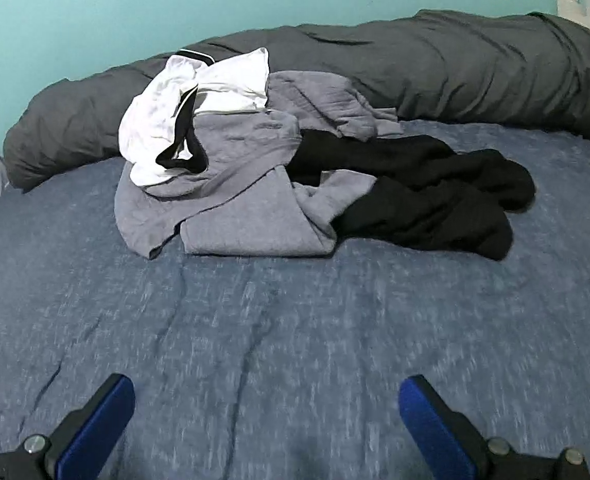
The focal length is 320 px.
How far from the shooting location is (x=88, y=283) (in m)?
0.38

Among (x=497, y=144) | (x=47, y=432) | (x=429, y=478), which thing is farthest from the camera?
(x=497, y=144)

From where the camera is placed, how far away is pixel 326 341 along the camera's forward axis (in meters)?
0.28

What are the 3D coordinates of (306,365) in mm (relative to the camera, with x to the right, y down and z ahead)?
(12, 111, 266)

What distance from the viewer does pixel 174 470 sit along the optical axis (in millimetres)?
199

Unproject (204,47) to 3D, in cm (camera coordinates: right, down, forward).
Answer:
(-21.6, -50.8, 68.2)

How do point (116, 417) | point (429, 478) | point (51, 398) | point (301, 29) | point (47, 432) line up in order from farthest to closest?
point (301, 29), point (51, 398), point (47, 432), point (429, 478), point (116, 417)

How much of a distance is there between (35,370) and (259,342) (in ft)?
1.00

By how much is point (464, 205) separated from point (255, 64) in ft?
1.62

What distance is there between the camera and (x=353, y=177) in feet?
1.35

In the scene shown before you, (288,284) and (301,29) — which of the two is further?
(301,29)

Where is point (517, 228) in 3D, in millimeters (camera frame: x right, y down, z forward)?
(303, -27, 352)

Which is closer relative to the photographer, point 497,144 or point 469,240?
point 469,240

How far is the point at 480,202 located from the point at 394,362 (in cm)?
23.6

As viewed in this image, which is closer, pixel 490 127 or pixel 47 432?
pixel 47 432

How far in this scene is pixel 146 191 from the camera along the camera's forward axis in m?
0.47

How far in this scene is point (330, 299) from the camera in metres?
0.32

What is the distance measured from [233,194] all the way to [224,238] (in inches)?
3.12

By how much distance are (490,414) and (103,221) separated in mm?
610

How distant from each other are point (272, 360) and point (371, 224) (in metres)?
0.18

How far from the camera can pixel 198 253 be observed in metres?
0.39

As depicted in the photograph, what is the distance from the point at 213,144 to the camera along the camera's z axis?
18.17 inches

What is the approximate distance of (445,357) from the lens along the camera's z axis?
0.25 m
